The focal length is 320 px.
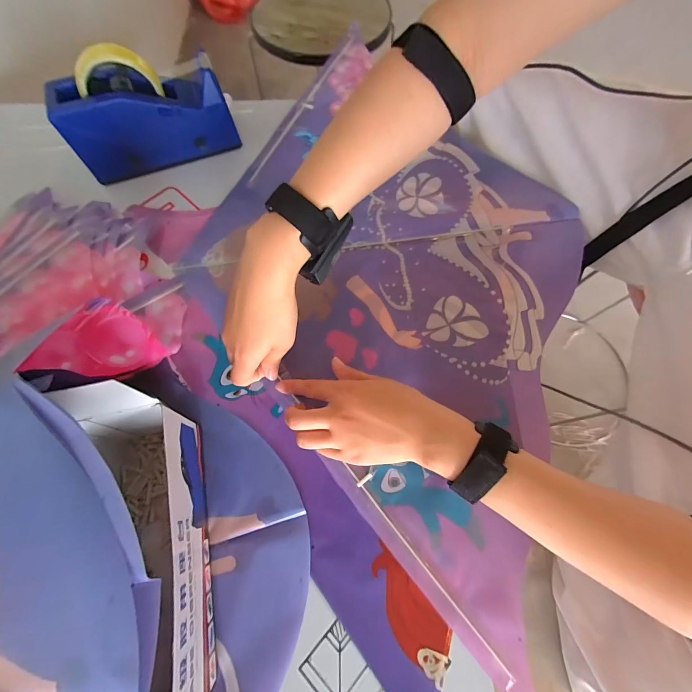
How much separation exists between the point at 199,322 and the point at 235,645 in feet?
1.023

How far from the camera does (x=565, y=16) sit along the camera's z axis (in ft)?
0.623

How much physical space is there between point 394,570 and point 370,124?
1.223 feet

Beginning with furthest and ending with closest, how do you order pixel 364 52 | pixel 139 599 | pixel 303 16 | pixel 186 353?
1. pixel 303 16
2. pixel 364 52
3. pixel 186 353
4. pixel 139 599

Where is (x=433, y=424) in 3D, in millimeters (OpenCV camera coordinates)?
(73, 65, 268)

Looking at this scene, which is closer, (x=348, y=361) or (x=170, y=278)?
(x=348, y=361)

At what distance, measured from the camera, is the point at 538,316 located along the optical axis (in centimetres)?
38.5

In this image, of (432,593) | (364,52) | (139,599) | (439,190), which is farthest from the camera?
(364,52)

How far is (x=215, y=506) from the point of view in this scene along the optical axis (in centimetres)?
31.4

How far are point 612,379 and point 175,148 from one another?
3.431ft

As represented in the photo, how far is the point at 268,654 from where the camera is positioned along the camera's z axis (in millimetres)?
274

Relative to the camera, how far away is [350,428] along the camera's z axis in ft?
0.950

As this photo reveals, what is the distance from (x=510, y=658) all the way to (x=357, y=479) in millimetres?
184

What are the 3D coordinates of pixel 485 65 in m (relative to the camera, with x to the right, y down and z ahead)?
(0.096, -0.193, 0.224)

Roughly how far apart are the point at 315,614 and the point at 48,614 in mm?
203

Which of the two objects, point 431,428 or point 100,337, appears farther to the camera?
point 100,337

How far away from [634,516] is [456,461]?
113 mm

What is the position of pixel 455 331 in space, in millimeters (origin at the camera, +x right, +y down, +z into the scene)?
(126, -16, 374)

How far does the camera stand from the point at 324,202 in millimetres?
250

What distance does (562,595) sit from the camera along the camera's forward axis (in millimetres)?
267

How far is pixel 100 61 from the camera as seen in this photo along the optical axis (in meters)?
0.367

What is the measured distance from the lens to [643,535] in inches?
8.11

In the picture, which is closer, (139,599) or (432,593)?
(139,599)
